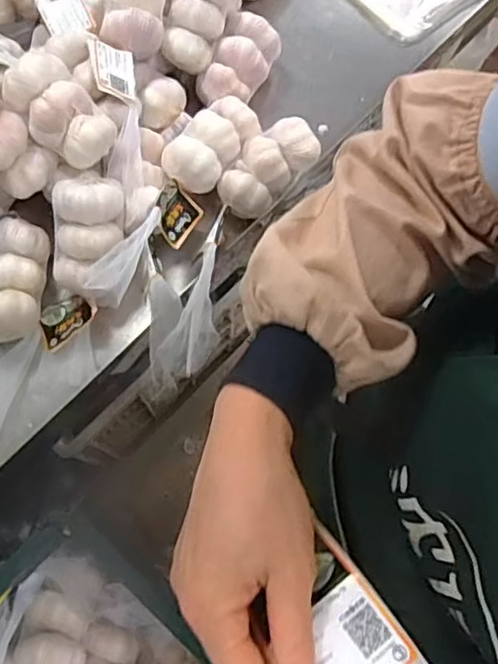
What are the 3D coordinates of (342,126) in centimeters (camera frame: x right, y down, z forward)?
(10.2, -22.7, 65.7)

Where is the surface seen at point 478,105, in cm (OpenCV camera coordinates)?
(12.8, -12.8, 34.2)

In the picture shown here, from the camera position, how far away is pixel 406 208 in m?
0.35

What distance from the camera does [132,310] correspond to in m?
0.58

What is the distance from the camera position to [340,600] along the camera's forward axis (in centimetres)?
33.4

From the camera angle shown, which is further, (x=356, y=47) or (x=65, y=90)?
(x=356, y=47)

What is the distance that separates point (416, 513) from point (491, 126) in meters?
0.21

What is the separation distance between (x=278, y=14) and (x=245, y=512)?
23.75 inches

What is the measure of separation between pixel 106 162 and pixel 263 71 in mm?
201

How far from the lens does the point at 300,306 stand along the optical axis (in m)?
0.33

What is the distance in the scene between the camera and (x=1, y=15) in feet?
2.06

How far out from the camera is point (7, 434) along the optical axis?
550 millimetres

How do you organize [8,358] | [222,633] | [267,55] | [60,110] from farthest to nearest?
[267,55], [8,358], [60,110], [222,633]

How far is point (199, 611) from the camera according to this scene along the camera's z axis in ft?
0.99

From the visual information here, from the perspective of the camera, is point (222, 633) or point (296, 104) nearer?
point (222, 633)

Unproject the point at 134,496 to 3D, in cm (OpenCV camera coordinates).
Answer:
(-23.6, 33.0, 125.8)

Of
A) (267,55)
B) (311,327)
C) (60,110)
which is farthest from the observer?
(267,55)

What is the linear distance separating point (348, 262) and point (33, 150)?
0.34 meters

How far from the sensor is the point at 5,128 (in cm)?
51.2

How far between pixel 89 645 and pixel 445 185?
0.51 m

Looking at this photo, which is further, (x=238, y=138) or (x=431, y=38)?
(x=431, y=38)

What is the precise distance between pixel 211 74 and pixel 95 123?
0.15 metres

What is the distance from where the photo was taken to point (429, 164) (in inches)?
13.63
